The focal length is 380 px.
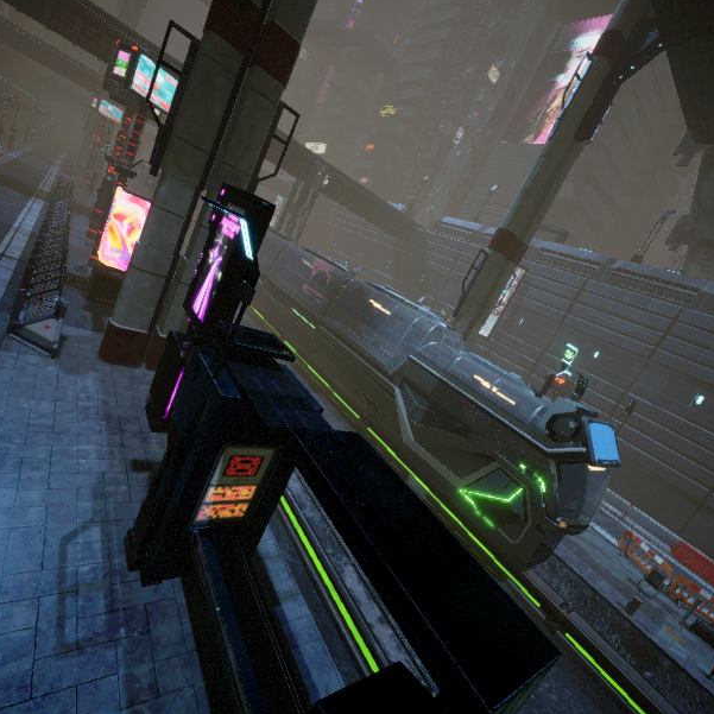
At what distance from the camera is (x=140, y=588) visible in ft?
18.9

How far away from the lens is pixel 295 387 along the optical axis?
622 centimetres

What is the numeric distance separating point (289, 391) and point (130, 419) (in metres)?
5.65

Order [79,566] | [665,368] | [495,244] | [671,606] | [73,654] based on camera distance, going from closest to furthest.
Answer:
1. [73,654]
2. [79,566]
3. [671,606]
4. [495,244]
5. [665,368]

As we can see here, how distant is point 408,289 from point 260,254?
15.7m

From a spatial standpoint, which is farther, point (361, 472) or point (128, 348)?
point (128, 348)

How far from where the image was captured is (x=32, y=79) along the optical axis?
3090 inches

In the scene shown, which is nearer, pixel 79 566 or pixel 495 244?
pixel 79 566

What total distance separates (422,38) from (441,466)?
7554 cm

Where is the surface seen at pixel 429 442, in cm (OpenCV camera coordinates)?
(268, 317, 1411)

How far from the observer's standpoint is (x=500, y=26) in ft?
181

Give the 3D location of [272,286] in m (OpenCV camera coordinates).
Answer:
(-5.74, -4.76, 25.78)

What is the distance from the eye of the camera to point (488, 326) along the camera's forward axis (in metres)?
32.8

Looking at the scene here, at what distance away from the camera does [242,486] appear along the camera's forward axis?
6.20m

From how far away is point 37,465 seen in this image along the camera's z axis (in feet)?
22.7

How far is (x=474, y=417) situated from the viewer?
509 inches

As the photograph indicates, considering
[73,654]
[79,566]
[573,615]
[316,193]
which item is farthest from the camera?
[316,193]

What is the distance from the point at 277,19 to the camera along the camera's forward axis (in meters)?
9.65

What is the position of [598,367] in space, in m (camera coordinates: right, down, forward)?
(16.60, 0.74, 26.26)

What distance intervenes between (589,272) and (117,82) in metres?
32.0

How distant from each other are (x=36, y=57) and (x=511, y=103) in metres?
58.7

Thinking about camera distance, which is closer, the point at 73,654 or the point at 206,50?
the point at 73,654

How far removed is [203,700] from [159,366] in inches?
279
